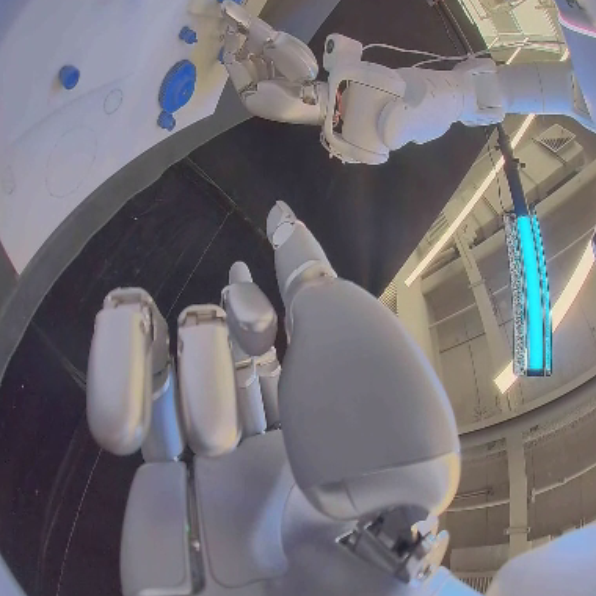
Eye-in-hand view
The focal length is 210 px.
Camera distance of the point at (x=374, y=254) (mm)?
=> roughly 1266 mm
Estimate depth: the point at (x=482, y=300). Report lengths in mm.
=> roughly 1855 mm
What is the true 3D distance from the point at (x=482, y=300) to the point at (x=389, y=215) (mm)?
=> roughly 1743 mm
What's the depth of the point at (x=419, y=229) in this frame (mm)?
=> roughly 1215 mm
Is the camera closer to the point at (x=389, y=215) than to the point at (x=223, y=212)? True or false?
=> false
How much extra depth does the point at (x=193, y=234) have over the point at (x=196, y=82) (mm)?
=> roughly 549 mm
